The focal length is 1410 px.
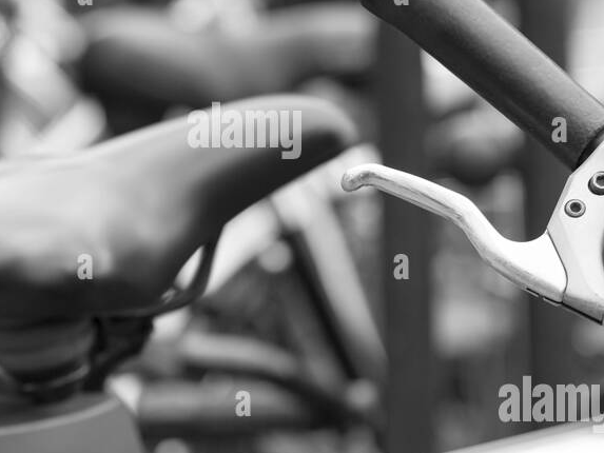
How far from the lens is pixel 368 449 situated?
1713 millimetres

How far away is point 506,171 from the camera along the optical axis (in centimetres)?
156

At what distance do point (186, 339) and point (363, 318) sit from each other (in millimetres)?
215

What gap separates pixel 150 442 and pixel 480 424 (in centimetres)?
57

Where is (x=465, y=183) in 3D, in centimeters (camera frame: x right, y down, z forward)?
(18, -5, 156)

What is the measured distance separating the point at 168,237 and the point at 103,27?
0.81 metres

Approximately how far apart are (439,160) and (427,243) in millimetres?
459

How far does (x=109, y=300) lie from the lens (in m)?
0.77

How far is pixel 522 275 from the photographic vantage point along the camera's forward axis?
1.92 feet

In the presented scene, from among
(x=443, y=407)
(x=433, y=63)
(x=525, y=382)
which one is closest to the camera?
(x=525, y=382)

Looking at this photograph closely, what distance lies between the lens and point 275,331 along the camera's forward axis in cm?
178

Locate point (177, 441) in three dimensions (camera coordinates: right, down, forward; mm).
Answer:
(-145, 250, 1636)

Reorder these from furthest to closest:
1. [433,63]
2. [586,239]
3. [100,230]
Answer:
[433,63], [100,230], [586,239]

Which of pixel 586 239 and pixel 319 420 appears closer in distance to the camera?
pixel 586 239

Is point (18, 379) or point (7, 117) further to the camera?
point (7, 117)

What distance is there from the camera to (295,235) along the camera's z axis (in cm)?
167

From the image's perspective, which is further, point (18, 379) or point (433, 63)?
point (433, 63)

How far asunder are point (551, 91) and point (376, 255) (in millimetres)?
1242

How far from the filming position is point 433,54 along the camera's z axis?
0.63 metres

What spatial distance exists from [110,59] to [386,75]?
1.47 ft

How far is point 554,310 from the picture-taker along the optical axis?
3.60 ft

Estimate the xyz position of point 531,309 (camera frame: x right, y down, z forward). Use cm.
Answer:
(18, 6, 111)

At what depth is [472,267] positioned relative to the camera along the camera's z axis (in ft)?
6.78
